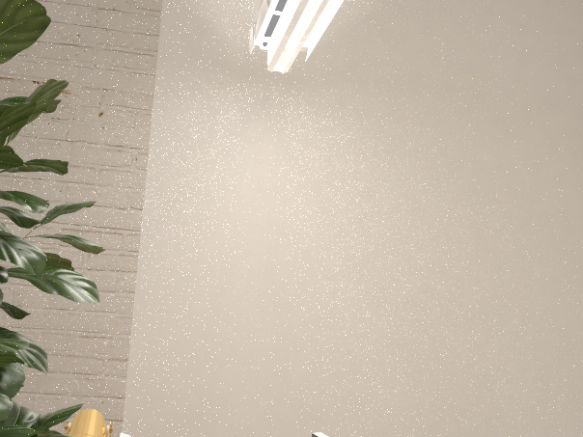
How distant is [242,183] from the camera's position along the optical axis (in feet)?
10.6

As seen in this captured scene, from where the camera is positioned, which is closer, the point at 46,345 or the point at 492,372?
the point at 46,345

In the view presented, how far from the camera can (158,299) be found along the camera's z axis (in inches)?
123

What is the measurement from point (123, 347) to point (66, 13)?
1.26 meters

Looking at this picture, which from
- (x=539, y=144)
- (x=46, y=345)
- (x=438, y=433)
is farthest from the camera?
(x=539, y=144)

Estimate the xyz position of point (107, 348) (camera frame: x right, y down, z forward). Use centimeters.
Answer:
(-66, 47, 308)

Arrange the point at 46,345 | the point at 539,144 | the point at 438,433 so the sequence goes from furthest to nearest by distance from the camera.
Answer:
1. the point at 539,144
2. the point at 438,433
3. the point at 46,345

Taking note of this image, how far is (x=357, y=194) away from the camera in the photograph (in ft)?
10.9

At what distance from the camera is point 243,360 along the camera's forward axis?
316cm

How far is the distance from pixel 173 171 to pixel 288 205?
1.48 feet

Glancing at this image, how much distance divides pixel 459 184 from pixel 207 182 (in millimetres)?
1002

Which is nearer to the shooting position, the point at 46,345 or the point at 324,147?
the point at 46,345

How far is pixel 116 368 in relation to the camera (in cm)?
308

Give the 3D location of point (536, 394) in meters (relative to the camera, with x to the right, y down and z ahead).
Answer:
(0.96, 0.69, 3.34)

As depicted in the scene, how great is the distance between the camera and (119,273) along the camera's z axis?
312cm

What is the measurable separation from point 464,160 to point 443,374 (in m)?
0.85

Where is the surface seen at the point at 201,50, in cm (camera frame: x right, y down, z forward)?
(-34, -64, 328)

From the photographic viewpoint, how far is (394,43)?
3426 millimetres

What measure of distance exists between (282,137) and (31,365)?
242 cm

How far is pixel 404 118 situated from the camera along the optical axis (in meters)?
3.39

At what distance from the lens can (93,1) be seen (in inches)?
127

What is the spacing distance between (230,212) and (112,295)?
1.74 ft
